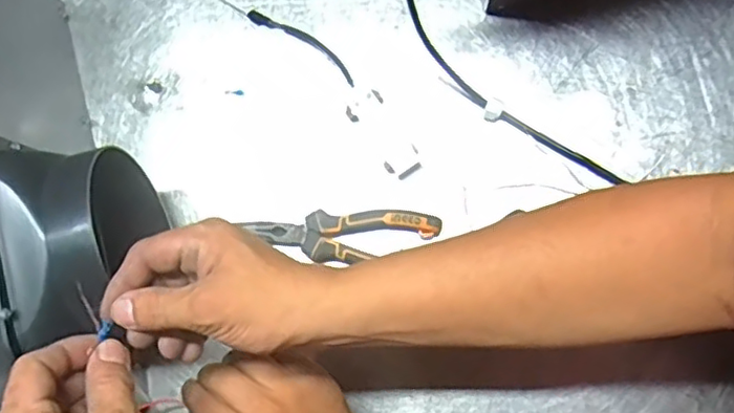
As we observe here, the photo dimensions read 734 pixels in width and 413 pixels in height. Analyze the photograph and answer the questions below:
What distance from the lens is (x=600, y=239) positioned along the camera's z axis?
0.353m

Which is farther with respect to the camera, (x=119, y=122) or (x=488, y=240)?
(x=119, y=122)

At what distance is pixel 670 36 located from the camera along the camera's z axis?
61.8cm

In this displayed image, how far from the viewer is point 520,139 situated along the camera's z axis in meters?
0.606

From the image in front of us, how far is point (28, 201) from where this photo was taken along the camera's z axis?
0.459 meters

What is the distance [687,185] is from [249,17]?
17.39 inches

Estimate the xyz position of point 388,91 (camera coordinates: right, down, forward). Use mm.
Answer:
(20, -107, 609)

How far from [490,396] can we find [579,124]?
0.262 meters

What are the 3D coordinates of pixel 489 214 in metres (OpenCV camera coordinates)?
(0.113, 0.007, 0.606)

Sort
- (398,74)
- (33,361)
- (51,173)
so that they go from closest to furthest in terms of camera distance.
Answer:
(33,361), (51,173), (398,74)

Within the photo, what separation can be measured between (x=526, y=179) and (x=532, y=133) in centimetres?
4.3

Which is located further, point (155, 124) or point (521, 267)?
point (155, 124)

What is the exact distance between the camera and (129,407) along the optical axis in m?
0.342

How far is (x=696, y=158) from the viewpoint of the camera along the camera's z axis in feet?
1.984

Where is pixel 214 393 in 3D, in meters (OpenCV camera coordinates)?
(-0.107, 0.132, 0.460)

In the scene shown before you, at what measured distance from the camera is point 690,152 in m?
0.605

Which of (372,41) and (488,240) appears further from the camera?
(372,41)

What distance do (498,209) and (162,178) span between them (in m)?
0.327

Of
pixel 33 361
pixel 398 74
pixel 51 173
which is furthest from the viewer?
pixel 398 74

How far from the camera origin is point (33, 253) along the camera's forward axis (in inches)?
17.75

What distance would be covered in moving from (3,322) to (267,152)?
27.7cm

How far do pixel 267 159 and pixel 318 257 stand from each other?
111 mm

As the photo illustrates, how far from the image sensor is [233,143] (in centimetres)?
63.7
